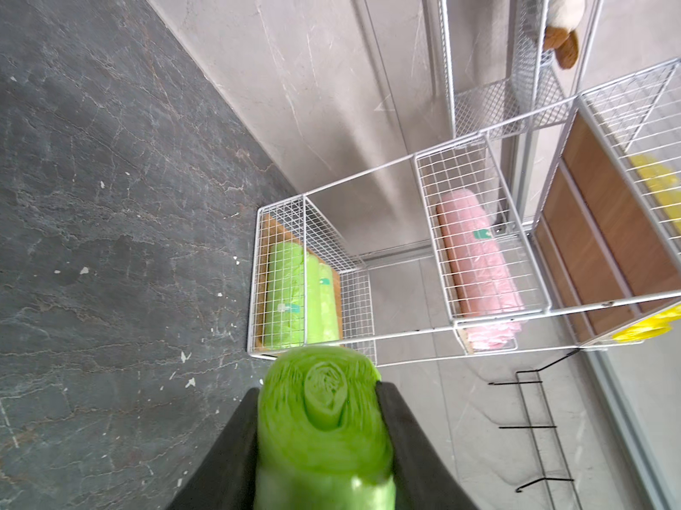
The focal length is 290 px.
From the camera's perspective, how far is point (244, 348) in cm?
34.8

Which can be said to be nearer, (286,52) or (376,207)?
(286,52)

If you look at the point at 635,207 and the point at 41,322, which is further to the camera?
the point at 635,207

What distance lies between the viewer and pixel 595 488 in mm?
540

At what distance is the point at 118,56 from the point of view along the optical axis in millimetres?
256

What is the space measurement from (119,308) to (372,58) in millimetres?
420

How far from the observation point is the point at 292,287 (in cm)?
37.1

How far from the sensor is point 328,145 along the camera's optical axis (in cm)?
52.2

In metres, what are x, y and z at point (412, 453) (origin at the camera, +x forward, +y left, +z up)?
(0.070, -0.017, -0.044)

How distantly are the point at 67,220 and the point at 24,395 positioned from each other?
0.11 metres

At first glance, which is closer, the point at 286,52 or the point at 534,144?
the point at 286,52

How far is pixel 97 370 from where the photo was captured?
19.8 centimetres

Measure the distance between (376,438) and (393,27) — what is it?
1.459 feet

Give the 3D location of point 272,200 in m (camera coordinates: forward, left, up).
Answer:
(0.475, 0.117, 0.087)

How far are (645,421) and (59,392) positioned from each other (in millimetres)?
820

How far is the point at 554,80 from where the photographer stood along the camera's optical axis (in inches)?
13.26

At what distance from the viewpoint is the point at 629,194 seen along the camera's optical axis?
27.0cm

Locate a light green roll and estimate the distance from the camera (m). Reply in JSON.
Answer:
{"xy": [324, 420], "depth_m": 0.076}
